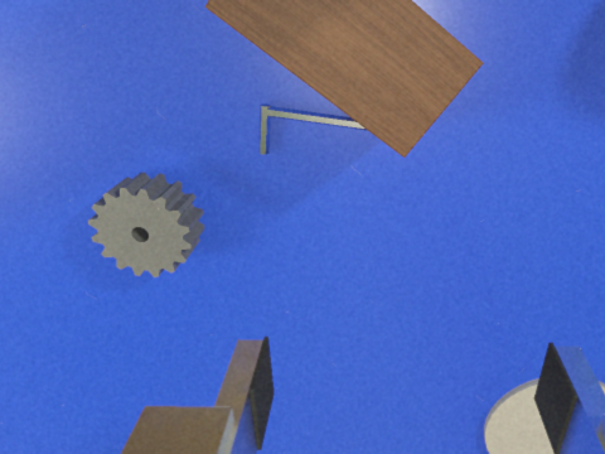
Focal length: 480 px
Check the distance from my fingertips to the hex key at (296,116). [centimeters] approx. 13.0 centimeters
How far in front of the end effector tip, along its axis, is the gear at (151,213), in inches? approx. 4.1 inches
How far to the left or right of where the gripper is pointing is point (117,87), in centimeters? left 11.8 centimeters
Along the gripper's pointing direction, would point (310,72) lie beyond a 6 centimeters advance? yep
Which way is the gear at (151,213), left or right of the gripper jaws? left
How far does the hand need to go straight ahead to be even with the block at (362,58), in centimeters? approx. 8.3 centimeters
